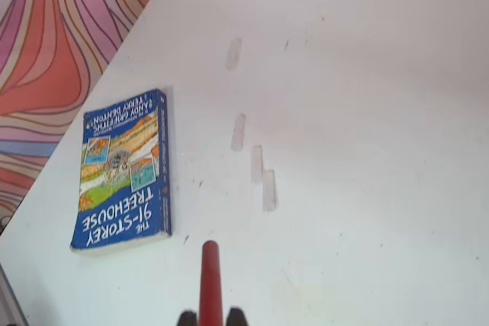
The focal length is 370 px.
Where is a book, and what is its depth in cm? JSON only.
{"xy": [122, 201], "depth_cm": 48.0}
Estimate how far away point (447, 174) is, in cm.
33.0
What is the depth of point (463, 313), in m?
0.289
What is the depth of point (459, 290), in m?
0.296
